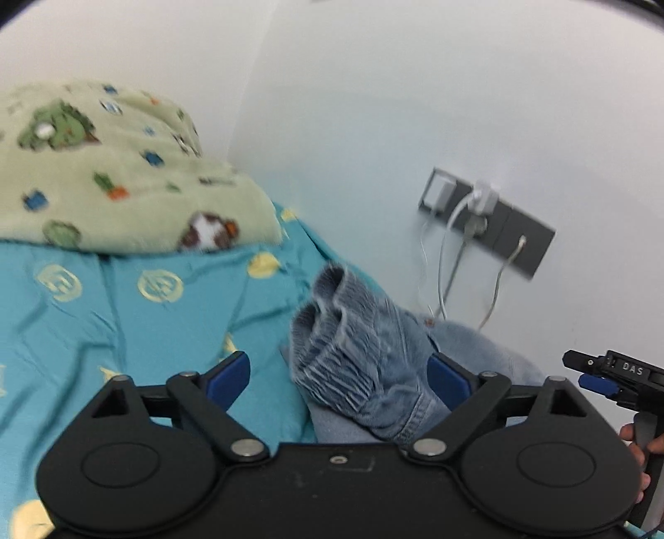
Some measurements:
Relative to the camera, is point 252,501 farther off than point 471,324?

No

I'm wondering how far point 120,285 is from point 176,69. [cm] Reply in plain English.

I'd say 91 cm.

Quick one: depth of point 180,65? [cm] Reply in plain English.

About 77 cm from the camera.

What's the depth of point 577,444 in this frame? [cm] Reply in plain English.

Roughly 5 cm.

Checking: how far is point 120,285 from my camera right now? [cm] Reply in plain English.

35 cm, roughly.

Point 252,501 and point 180,65: distance? [cm] Reply in plain English.

Roughly 122 cm in a straight line.

